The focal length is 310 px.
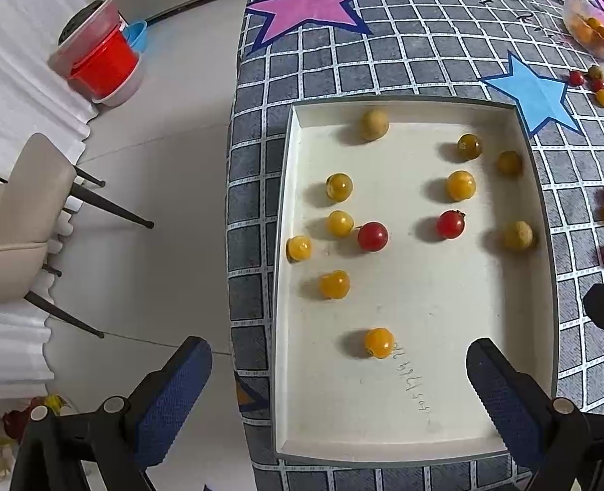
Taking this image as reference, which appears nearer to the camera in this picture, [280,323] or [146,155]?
[280,323]

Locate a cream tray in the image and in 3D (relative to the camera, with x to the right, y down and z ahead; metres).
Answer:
(543, 259), at (0.185, 0.010, 0.185)

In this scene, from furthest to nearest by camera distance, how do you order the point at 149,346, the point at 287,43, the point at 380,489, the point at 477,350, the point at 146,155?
the point at 146,155 → the point at 149,346 → the point at 287,43 → the point at 380,489 → the point at 477,350

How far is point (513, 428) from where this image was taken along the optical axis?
0.196 feet

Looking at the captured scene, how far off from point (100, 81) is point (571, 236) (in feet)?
5.466

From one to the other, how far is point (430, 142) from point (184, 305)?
33.02 inches

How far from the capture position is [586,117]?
219 millimetres

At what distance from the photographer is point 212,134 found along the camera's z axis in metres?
1.021

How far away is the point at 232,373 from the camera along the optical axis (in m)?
0.813

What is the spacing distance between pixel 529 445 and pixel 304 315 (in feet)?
0.640

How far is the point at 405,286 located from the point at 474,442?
14.1 centimetres

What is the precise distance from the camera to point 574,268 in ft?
0.635

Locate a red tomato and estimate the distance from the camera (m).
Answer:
[450,224], 0.211 m

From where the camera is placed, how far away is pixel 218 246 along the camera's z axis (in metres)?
0.903

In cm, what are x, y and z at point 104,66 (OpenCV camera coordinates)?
(-92.6, -80.1, 102.1)

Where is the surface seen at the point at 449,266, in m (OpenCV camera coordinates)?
(0.114, 0.016, 0.221)

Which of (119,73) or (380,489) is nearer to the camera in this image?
(380,489)

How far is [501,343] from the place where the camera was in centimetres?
19.6

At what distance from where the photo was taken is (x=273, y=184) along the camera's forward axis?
0.903 ft

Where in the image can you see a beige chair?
[0, 219]
